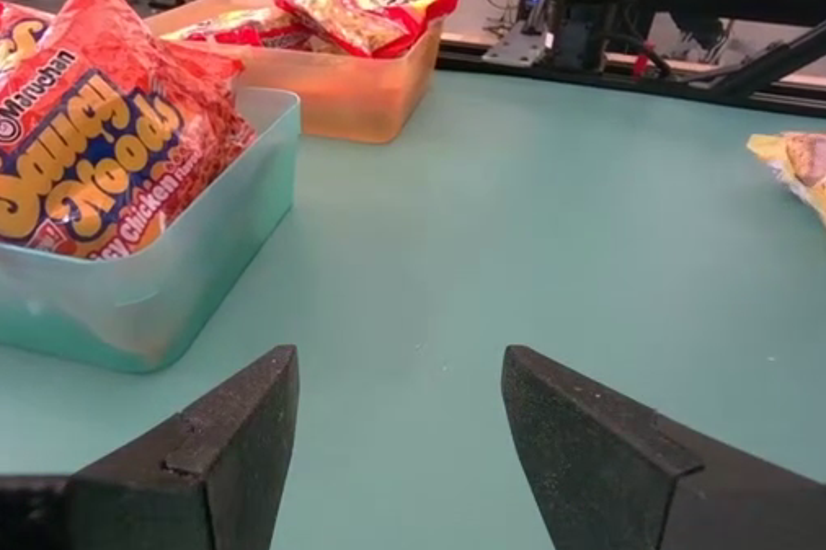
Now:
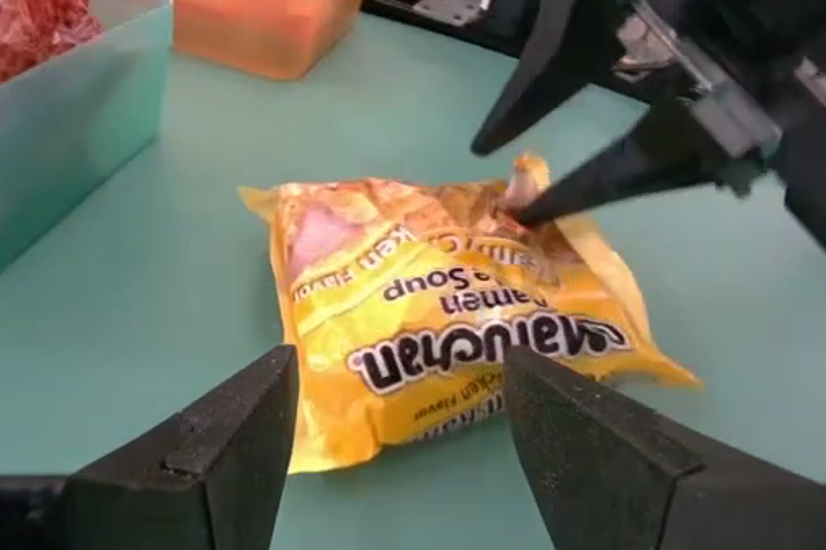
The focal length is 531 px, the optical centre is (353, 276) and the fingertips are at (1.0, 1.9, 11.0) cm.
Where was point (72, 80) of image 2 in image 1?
[244, 173]
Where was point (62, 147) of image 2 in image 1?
[238, 225]
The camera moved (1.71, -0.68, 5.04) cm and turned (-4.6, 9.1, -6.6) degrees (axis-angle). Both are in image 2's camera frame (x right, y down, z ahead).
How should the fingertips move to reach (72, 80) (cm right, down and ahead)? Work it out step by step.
In image 1: (244, 173)
Lens distortion: small
With the camera's turn undone = (244, 173) rotated by (4.6, -9.1, 6.6) degrees = (165, 104)
Disparity in x = 165 − 72 = 93 px
Pixels from centre = 165 − 353 = -188 px
Depth = (focal length × move right − pixels from centre × move ahead) / disparity = (531 × 1.71 − (-188) × 5.04) / 93 = (908.01 − (-947.52)) / 93 = 1855.53 / 93 = 20.0 cm
Right of the camera ≈ -10.7 cm
Down from the camera ≈ -7.5 cm
Offset = (right, down, depth) − fingertips = (-10.7, -7.5, 20.0) − (1.0, 1.9, 11.0) = (-11.7, -9.4, 9.0) cm
Between the fingers? no
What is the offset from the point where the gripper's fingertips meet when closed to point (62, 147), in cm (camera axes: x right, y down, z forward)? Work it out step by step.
In image 1: (238, 225)
Lens distortion: small
With the camera's turn undone = (238, 225) rotated by (4.6, -9.1, 6.6) degrees = (154, 159)
Disparity in x = 154 − 62 = 92 px
Pixels from centre = 154 − 353 = -199 px
Depth = (focal length × move right − pixels from centre × move ahead) / disparity = (531 × 1.71 − (-199) × 5.04) / 92 = (908.01 − (-1002.96)) / 92 = 1910.97 / 92 = 20.8 cm
Right of the camera = (x − centre x) × depth / focal length = (62 − 353) × 20.8 / 531 = -11.4 cm
Down from the camera = (y − centre y) × depth / focal length = (147 − 276) × 20.8 / 531 = -5.1 cm
Offset = (right, down, depth) − fingertips = (-11.4, -5.1, 20.8) − (1.0, 1.9, 11.0) = (-12.4, -7.0, 9.8) cm
Between the fingers? no
